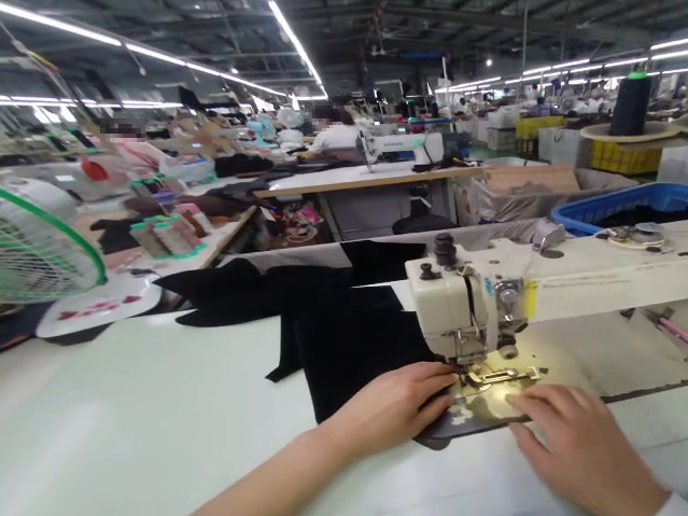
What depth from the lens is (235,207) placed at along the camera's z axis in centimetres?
163.4

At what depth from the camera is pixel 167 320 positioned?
705mm

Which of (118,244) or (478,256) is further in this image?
(118,244)

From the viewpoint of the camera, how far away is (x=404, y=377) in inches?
13.69

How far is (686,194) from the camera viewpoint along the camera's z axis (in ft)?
3.371

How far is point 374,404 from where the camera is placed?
1.063ft

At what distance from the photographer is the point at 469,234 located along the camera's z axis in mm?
1071

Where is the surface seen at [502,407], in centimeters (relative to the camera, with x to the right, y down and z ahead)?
(17.0, 22.4, 32.7)

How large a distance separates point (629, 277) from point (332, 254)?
938 mm

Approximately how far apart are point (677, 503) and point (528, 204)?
132.6 cm

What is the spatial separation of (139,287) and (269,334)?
1.667ft

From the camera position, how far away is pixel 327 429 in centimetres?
30.9

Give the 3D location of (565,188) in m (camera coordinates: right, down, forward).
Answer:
(1.082, -0.485, 1.475)

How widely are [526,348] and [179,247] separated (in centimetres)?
112.5

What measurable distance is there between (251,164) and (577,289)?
2.921 metres

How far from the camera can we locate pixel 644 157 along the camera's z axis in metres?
3.275

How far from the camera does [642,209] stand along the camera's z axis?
1111 mm

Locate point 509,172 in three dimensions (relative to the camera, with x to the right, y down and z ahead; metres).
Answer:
(0.838, -0.605, 1.632)

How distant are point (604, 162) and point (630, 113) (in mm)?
4984
